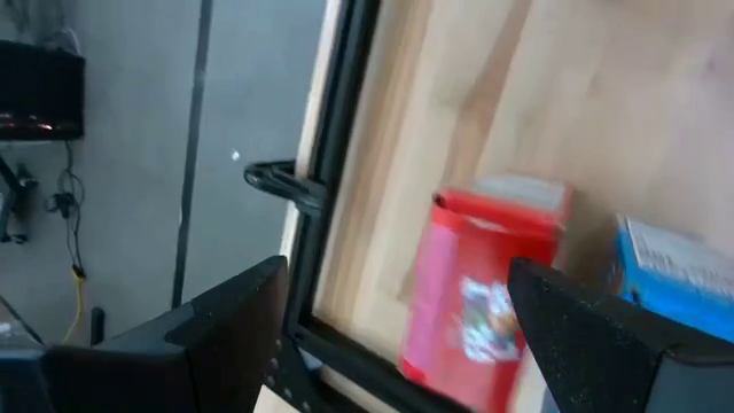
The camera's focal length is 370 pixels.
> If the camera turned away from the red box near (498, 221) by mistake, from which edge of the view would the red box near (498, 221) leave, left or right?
right
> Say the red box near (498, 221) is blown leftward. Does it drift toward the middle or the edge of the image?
the middle
